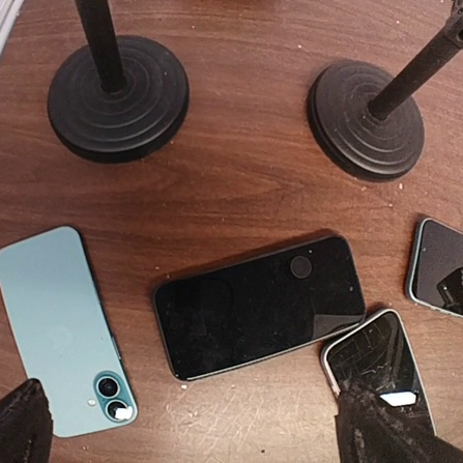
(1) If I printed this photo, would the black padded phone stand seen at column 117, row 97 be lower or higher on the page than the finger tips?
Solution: The black padded phone stand seen at column 117, row 97 is higher in the photo.
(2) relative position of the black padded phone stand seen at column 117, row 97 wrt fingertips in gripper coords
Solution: 2.2 in left, 2.8 in up and 7.7 in forward in the gripper frame.
